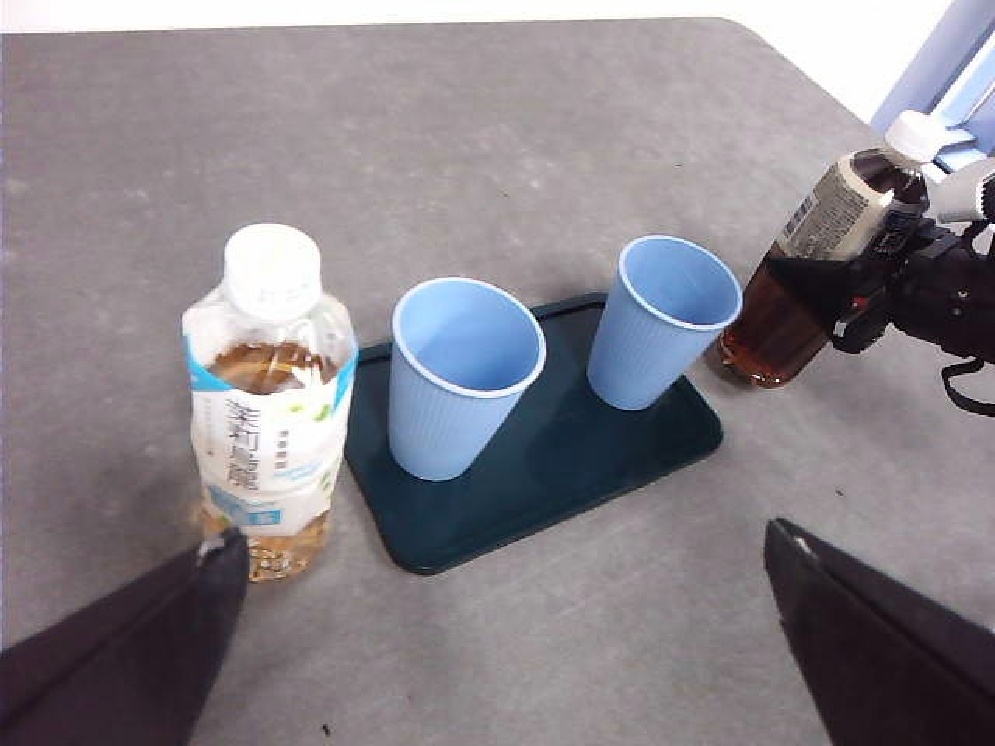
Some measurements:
Relative to the gripper in the camera image, which side does the bottle @ (271, 342) leave unoccupied, left or right?
1) right
2) left
1) right

To protect a centred gripper from the bottle @ (271, 342), on which side should a bumper pad go, right or left?
1) left
2) right
1) left

